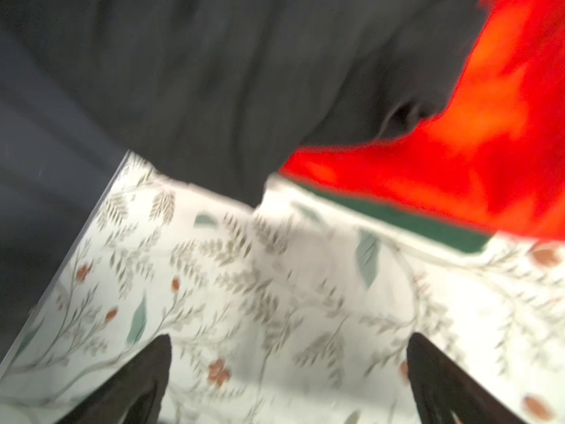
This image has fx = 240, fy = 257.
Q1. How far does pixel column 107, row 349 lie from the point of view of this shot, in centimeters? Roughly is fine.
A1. It's 16 cm away.

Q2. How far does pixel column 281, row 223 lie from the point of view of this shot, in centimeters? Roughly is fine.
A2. It's 18 cm away.

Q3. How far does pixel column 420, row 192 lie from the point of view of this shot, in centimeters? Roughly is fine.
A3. It's 11 cm away.

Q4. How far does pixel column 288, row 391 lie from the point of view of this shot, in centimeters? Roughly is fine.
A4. It's 13 cm away.

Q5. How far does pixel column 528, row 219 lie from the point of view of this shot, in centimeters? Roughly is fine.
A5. It's 10 cm away.

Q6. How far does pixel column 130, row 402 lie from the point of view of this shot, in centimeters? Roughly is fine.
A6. It's 7 cm away.

